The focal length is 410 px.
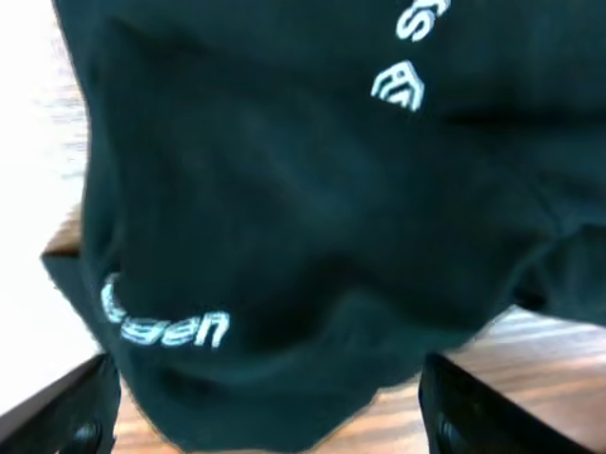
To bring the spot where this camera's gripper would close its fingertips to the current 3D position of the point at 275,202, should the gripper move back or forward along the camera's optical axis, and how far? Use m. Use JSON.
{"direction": "forward", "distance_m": 0.063}

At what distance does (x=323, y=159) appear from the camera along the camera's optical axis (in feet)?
0.509

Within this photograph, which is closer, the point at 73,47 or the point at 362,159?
the point at 73,47

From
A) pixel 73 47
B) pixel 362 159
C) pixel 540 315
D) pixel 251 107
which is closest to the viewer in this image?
pixel 73 47

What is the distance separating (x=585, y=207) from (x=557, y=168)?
0.087 ft

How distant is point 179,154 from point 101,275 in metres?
0.055

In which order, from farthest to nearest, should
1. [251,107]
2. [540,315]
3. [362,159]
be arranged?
[540,315] > [362,159] > [251,107]

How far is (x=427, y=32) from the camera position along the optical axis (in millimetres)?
146

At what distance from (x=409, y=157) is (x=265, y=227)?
0.209ft

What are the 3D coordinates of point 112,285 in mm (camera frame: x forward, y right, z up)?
(150, -72, -22)

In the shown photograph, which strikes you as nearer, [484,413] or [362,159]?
[484,413]

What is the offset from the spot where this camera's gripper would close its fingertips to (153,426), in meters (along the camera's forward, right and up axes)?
(0.096, -0.064, -0.062)

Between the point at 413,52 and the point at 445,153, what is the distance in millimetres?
43

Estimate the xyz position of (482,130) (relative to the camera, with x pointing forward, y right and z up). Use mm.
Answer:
(171, 73, 39)

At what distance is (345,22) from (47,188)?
0.382 feet

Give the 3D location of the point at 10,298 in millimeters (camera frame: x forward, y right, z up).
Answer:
(151, -114, -28)

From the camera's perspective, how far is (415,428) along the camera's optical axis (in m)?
0.264

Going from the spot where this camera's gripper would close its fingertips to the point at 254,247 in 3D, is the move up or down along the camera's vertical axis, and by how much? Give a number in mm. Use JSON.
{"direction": "up", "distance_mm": 26}

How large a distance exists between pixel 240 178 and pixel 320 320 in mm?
72

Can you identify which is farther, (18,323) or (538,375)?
(538,375)

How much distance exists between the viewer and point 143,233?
147 mm

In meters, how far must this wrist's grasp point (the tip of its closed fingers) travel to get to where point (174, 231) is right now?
0.076

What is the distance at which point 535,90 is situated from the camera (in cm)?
16.8

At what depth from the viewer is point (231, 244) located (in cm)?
15.9

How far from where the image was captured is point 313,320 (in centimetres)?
17.8

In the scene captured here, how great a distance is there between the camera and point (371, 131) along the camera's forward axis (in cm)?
15.7

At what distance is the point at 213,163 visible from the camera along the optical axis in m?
0.145
